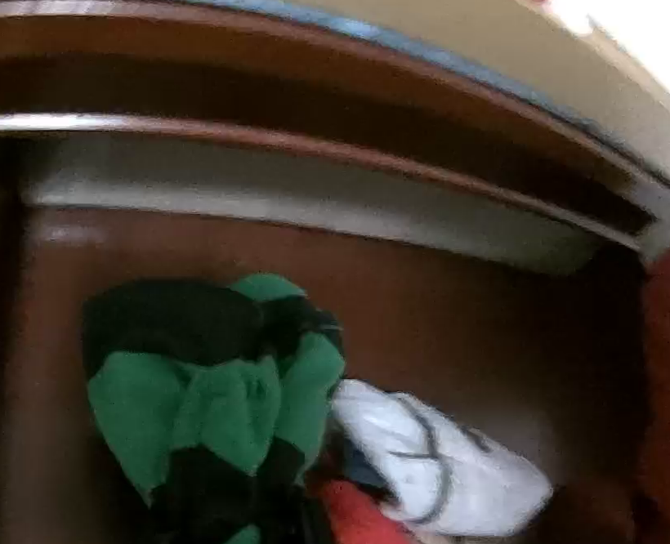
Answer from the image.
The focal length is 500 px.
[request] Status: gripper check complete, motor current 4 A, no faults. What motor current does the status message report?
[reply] 4 A
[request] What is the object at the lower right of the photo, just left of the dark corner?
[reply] It is a bundled white piece of fabric with a dark line across it.
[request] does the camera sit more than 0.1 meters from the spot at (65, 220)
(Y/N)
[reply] Y
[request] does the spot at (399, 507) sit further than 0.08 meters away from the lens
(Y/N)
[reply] Y
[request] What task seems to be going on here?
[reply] Handling clothes in a drawer
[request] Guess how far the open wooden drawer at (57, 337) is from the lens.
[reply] approximately 0.198 meters
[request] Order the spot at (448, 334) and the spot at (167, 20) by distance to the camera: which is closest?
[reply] the spot at (167, 20)
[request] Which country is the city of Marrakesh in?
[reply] Marrakesh is in Morocco.
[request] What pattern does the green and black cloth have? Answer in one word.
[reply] Striped
